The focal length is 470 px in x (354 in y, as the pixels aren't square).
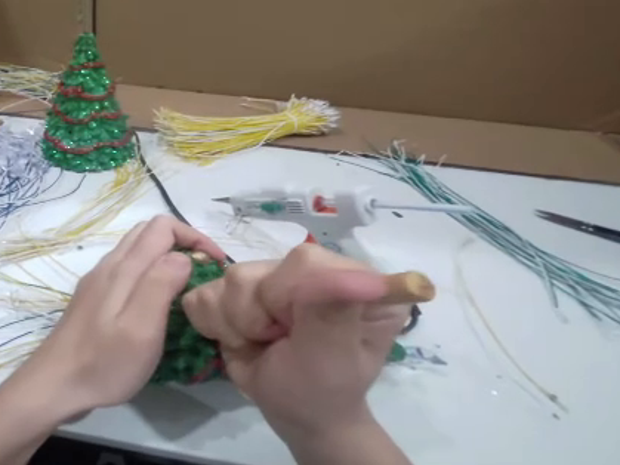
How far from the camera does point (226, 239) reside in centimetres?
40.9

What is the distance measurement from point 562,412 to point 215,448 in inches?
8.33

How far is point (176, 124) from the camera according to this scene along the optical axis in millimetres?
507

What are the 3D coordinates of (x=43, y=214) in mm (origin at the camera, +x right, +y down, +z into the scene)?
(-219, -15, 358)

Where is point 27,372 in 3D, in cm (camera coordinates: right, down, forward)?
(-12.5, 8.8, 20.0)

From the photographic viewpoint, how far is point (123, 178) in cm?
44.0

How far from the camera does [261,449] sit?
10.73 inches

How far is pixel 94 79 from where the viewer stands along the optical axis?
373 mm

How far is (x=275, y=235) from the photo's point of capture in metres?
0.425

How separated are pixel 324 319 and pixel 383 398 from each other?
0.655ft

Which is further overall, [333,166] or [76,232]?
[333,166]

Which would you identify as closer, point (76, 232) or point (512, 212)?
point (76, 232)

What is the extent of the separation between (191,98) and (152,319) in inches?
21.20

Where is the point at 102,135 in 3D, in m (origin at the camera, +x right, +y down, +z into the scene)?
(-0.191, -0.122, 0.412)

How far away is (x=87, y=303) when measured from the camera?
218 millimetres

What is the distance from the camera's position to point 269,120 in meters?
0.555

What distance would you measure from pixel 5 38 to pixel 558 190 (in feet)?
2.391

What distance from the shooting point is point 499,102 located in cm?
77.4

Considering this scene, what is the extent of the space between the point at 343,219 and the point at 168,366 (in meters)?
0.178

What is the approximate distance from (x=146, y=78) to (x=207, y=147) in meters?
0.228
